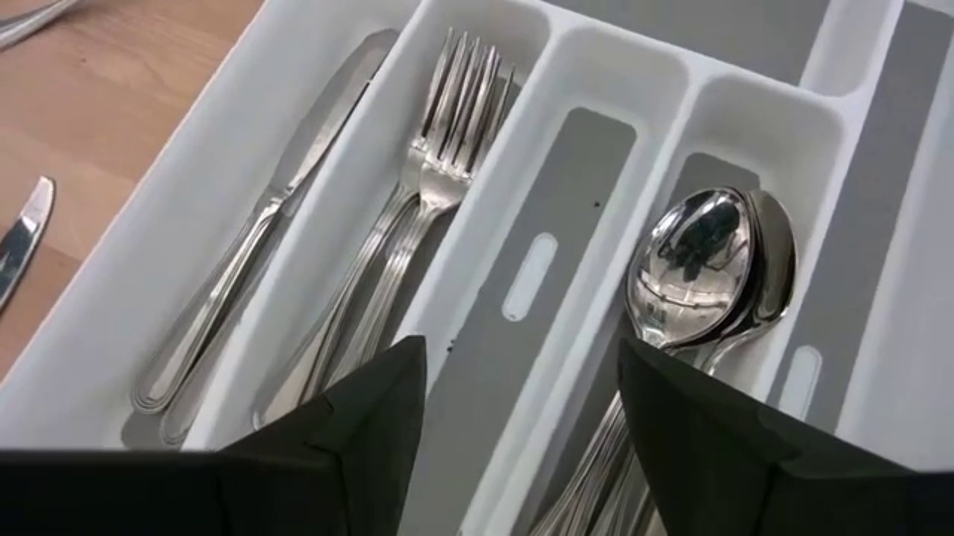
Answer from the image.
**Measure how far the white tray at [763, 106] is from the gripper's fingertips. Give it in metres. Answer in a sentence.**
Measured at the fingertips, my distance to the white tray at [763, 106] is 0.158 metres.

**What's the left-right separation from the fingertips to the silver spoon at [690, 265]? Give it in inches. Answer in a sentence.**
The lateral move that lines the hand up with the silver spoon at [690, 265] is 2.6 inches to the right.

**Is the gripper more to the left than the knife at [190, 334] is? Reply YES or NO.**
NO

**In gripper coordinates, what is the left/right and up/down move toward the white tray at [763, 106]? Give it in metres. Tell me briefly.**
Go 0.104 metres to the right and 0.050 metres up.

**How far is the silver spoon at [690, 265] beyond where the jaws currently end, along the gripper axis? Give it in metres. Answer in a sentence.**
The forward distance from the fingertips along the tool axis to the silver spoon at [690, 265] is 0.066 metres.

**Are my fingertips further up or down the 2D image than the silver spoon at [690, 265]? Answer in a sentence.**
The fingertips are further down in the 2D image.

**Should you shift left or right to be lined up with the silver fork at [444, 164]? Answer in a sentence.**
The side of the gripper that the silver fork at [444, 164] is on is the left.

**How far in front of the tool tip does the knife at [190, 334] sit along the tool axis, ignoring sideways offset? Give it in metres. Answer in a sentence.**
Looking down the gripper's axis, the fingertips are behind the knife at [190, 334] by 0.094 metres.

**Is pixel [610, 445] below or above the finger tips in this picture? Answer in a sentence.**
In the picture, pixel [610, 445] is below the finger tips.

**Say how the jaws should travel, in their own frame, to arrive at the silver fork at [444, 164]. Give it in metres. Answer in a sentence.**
Move 0.025 metres to the left, 0.025 metres up and 0.121 metres forward.

